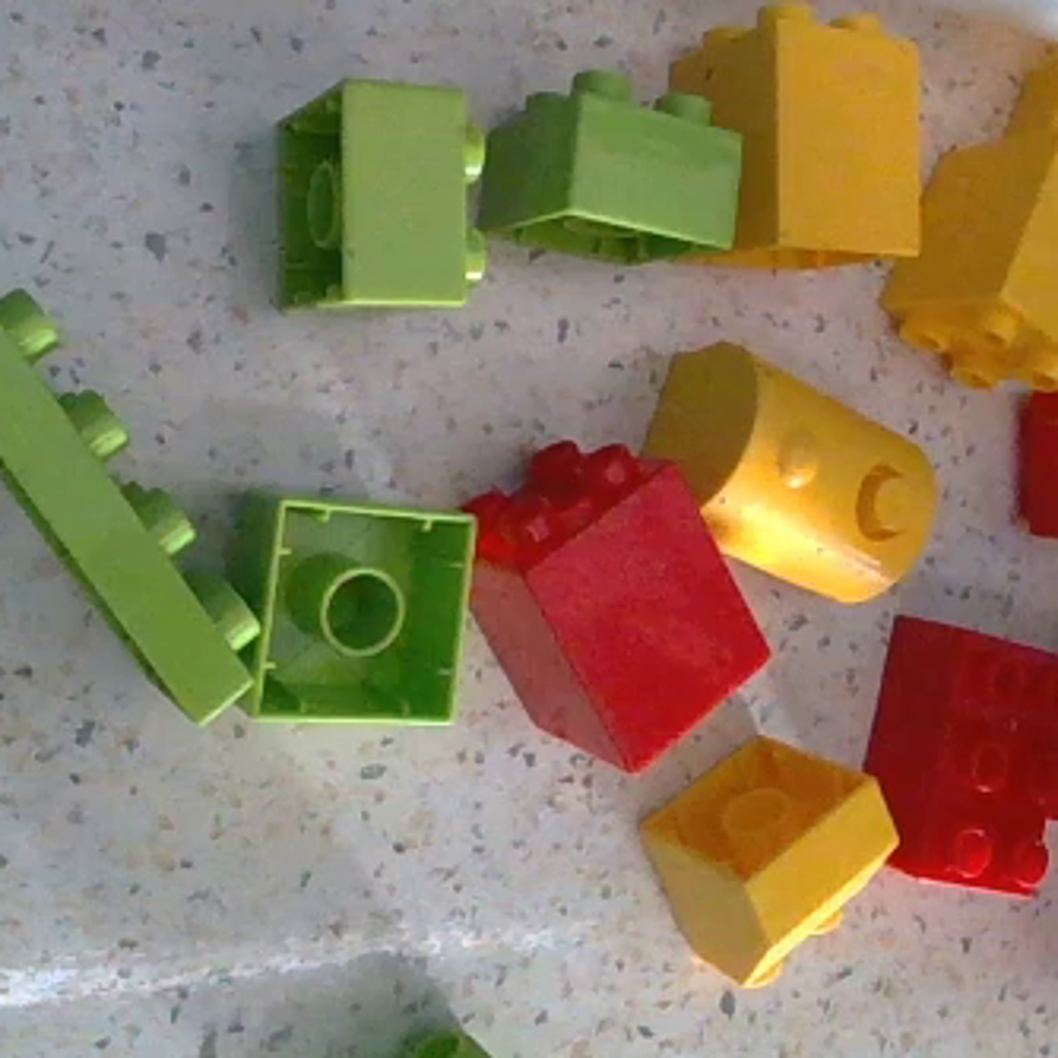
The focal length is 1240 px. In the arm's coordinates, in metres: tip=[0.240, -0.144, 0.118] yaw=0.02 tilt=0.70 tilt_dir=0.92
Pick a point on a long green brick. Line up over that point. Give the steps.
Long green brick: at (121, 536)
Where the gripper would land: (213, 642)
Error right in the image: about -0.012 m
Error up in the image: about 0.014 m
Image right, in the arm's axes = (cos(yaw), sin(yaw)) = (cos(0.02), sin(0.02)) = (1.000, 0.020)
Image up, in the arm's axes = (-sin(yaw), cos(yaw)) = (-0.020, 1.000)
Move = error right * image right + error up * image up = -0.012 * (1.000, 0.020) + 0.014 * (-0.020, 1.000) = (-0.012, 0.014) m
Goal = tip + move = (0.240, -0.144) + (-0.012, 0.014) = (0.228, -0.130) m
Length of the move = sqrt((-0.012)^2 + 0.014^2) = 0.018 m
Lined up already (within 0.02 m)? 0.018 < 0.02, so yes
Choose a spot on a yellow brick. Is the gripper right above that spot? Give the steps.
Yellow brick: at (774, 837)
Where the gripper would land: (213, 642)
Error right in the image: about 0.097 m
Error up in the image: about -0.041 m
Image right, in the arm's axes = (cos(yaw), sin(yaw)) = (cos(0.02), sin(0.02)) = (1.000, 0.020)
Image up, in the arm's axes = (-sin(yaw), cos(yaw)) = (-0.020, 1.000)
Move = error right * image right + error up * image up = 0.097 * (1.000, 0.020) + (-0.041) * (-0.020, 1.000) = (0.098, -0.039) m
Goal = tip + move = (0.240, -0.144) + (0.098, -0.039) = (0.338, -0.183) m
Length of the move = sqrt(0.098^2 + (-0.039)^2) = 0.105 m
Lined up (within 0.02 m)? 0.105 >= 0.02, so no
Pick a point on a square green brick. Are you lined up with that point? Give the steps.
Square green brick: at (606, 178)
Where the gripper would land: (213, 642)
Error right in the image: about 0.060 m
Error up in the image: about 0.066 m
Image right, in the arm's axes = (cos(yaw), sin(yaw)) = (cos(0.02), sin(0.02)) = (1.000, 0.020)
Image up, in the arm's axes = (-sin(yaw), cos(yaw)) = (-0.020, 1.000)
Move = error right * image right + error up * image up = 0.060 * (1.000, 0.020) + 0.066 * (-0.020, 1.000) = (0.059, 0.067) m
Goal = tip + move = (0.240, -0.144) + (0.059, 0.067) = (0.299, -0.077) m
Length of the move = sqrt(0.059^2 + 0.067^2) = 0.089 m
Lined up (within 0.02 m)? 0.089 >= 0.02, so no
